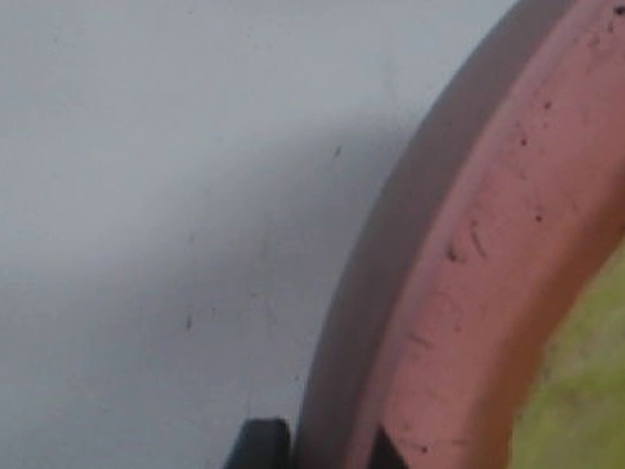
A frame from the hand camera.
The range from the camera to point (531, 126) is 12.8 cm.
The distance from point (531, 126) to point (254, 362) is 19.5 cm.
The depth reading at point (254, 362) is 30.4 cm.
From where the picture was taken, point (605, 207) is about 13.5 cm away.
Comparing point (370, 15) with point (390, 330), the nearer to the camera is point (390, 330).
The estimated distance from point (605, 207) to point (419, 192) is 5.1 cm.
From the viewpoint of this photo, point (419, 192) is 9.7 cm away.
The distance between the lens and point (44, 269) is 26.0 cm.
